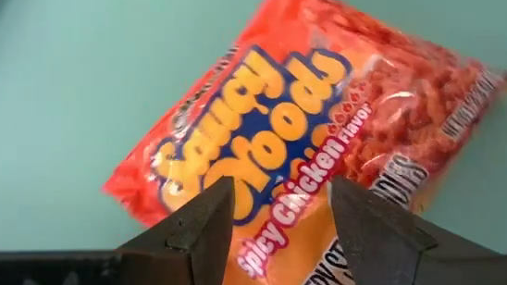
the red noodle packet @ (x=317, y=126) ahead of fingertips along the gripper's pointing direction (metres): 0.02
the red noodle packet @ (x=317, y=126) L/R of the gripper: right
